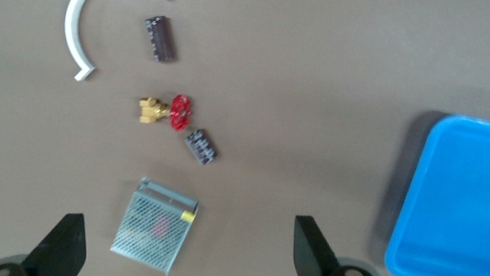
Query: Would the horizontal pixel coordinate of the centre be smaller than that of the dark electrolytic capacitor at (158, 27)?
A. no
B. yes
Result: A
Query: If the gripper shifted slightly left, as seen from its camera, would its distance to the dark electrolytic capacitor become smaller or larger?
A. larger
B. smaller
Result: B
